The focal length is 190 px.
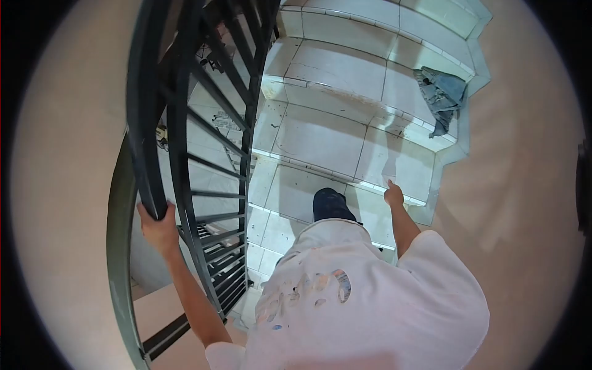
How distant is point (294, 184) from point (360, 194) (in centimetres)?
36.8

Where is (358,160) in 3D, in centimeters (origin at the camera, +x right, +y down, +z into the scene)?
(25.9, -12.4, 82.0)

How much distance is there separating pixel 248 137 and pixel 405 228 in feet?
2.09

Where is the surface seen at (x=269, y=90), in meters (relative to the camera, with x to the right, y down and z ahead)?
(-0.145, -0.450, 0.788)

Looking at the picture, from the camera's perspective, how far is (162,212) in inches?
13.02

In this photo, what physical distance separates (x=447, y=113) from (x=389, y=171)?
0.40 meters

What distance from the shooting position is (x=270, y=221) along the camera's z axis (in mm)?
1214

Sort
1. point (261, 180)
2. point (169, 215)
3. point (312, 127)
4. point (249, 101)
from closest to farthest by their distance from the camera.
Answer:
point (169, 215) → point (249, 101) → point (312, 127) → point (261, 180)

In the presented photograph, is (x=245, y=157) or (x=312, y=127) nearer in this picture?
(x=245, y=157)

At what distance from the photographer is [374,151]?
0.81 m

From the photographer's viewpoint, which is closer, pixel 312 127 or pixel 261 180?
pixel 312 127

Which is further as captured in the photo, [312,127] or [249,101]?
[312,127]

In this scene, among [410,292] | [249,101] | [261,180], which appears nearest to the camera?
[410,292]

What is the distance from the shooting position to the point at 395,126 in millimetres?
736

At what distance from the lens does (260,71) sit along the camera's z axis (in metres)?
0.60

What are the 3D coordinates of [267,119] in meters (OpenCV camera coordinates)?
(-0.166, -0.331, 0.874)

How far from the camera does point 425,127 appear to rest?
634mm

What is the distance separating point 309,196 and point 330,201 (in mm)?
325

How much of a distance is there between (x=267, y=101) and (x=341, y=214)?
0.66 metres

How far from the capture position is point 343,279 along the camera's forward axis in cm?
25.2

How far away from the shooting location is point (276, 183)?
104.3 cm

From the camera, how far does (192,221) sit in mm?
477

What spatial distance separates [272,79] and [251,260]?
1.26 metres
